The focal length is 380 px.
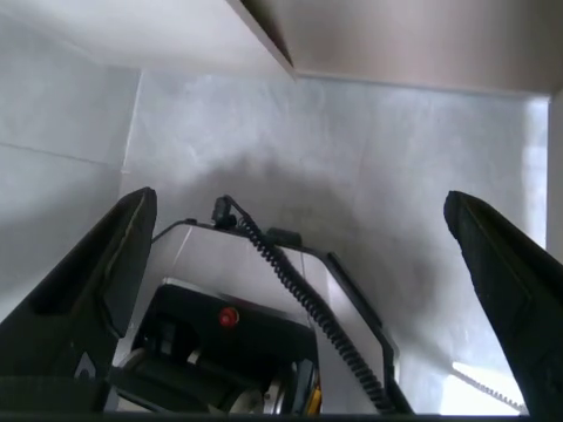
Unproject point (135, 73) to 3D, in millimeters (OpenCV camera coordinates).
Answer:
(-332, -313, 862)

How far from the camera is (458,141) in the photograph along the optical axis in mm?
663

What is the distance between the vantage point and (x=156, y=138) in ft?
2.859

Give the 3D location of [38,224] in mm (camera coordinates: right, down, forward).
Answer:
(-479, 27, 743)

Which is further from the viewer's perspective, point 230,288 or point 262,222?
point 262,222

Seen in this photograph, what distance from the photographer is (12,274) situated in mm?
715

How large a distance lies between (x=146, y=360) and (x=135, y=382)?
0.164 ft

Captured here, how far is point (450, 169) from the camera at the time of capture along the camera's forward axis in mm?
667

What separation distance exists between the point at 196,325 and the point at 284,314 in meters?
0.145

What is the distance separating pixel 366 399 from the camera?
0.492 m

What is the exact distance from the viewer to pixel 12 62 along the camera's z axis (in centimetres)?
62.7

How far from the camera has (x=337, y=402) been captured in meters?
0.501

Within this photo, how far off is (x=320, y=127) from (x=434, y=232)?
28.6 cm

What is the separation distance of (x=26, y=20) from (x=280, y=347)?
632 millimetres

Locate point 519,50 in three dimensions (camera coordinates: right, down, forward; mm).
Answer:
(311, -210, 504)

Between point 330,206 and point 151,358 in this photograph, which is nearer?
point 151,358

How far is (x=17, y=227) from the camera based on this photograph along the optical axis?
0.704 m

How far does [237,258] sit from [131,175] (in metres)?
0.479

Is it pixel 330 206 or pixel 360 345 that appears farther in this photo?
pixel 330 206

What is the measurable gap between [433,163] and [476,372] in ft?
1.216

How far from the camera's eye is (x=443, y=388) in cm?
69.0
